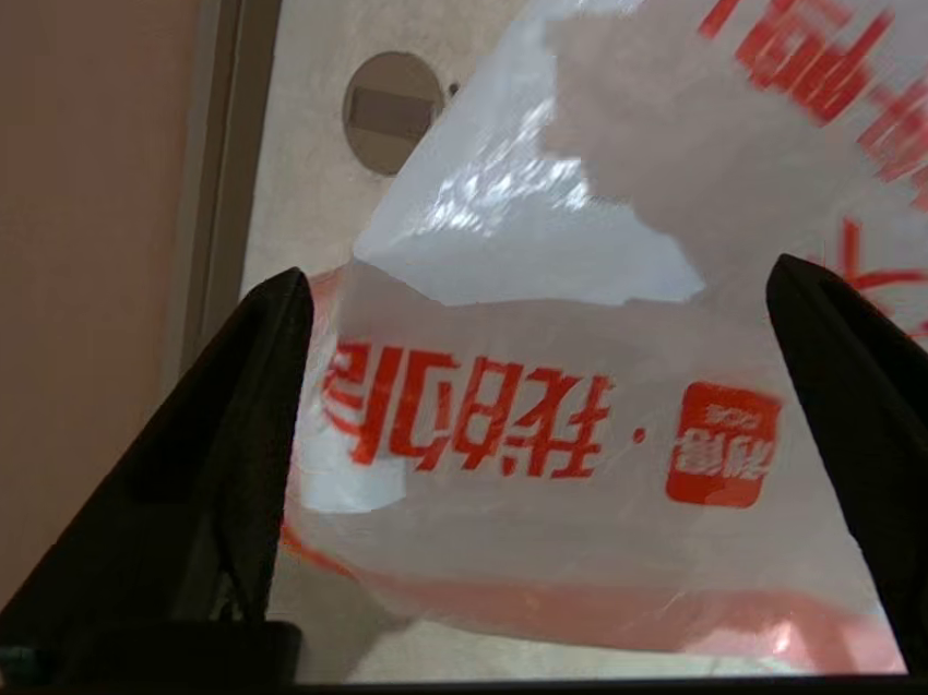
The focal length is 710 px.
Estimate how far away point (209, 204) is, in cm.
38.3
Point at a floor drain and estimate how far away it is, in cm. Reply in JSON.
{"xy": [391, 112], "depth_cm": 34.7}
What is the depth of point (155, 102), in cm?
33.6
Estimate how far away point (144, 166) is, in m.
0.344
